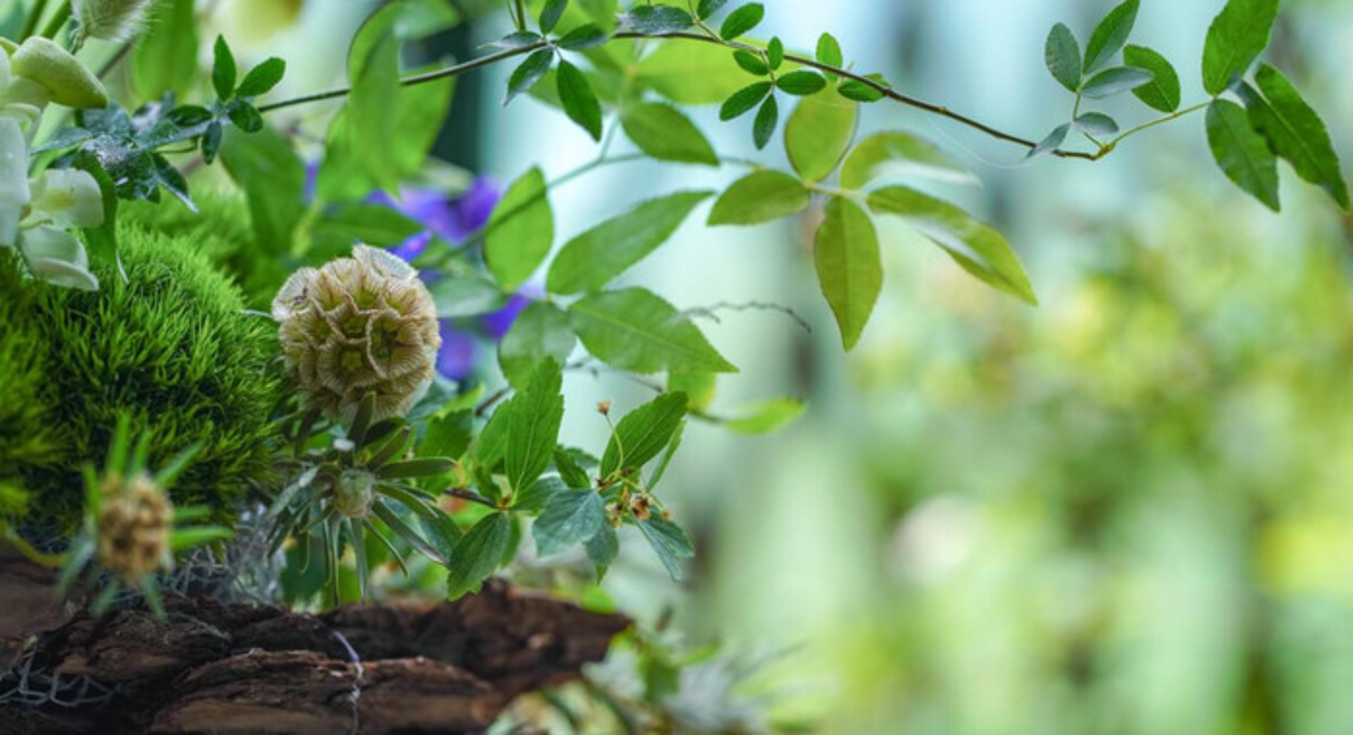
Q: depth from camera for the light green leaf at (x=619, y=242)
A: about 22.6in
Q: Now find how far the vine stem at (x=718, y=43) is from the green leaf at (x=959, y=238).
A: about 3.7in
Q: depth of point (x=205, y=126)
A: about 19.8in
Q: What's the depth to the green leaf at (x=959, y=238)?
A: about 20.8in
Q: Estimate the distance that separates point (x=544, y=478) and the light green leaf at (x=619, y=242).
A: about 4.1in
